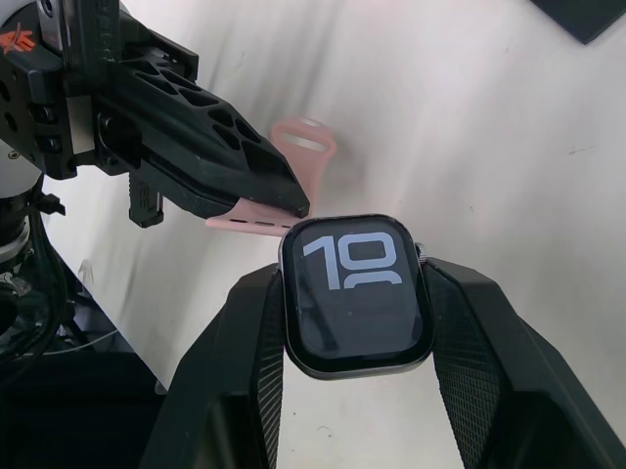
dist the strap @ (256, 223) to the point at (288, 33): 6 inches
viewer distance to the strap @ (256, 223): 5 inches
larger camera distance the point at (288, 33) or the point at (244, 161): the point at (288, 33)
the point at (542, 94) depth estimate: 5 inches
